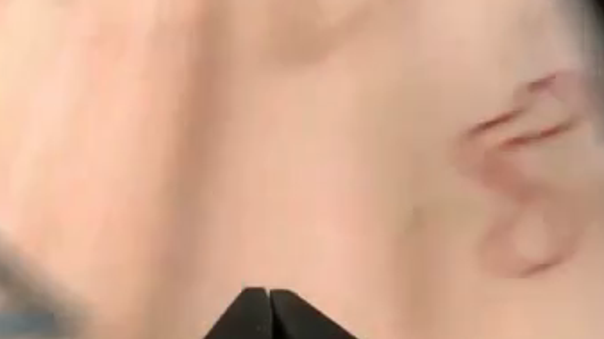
Prompt: The spot at x=283, y=56 or the spot at x=22, y=330: which one is farther away from the camera?
Response: the spot at x=283, y=56

Prompt: Looking at this photo, what's the depth of the spot at x=31, y=252?
Response: around 32.7 centimetres

Prompt: At what distance from the camera does the spot at x=574, y=115 appear?
Response: around 35.2 centimetres

Prompt: Of the spot at x=24, y=22 and the spot at x=27, y=270, is the latter farther from the camera? True or false?
Response: false

Prompt: Please report the distance between the lens and the spot at x=567, y=84.
Response: around 36.4 centimetres

Prompt: How far do you reckon the spot at x=31, y=252 is from the spot at x=22, y=330?
Response: around 5.0 centimetres

